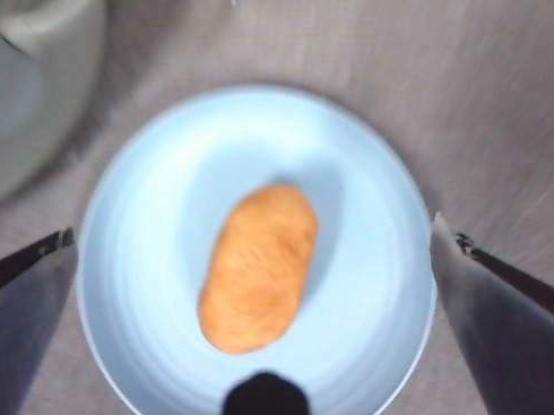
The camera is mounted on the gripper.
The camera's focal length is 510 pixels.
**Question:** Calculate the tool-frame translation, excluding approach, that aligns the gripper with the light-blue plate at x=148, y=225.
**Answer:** Move 6.5 cm to the left and 8.5 cm down.

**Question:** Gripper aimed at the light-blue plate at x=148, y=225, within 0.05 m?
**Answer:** no

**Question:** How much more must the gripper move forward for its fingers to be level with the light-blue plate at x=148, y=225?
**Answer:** Around 15.3 cm to go.

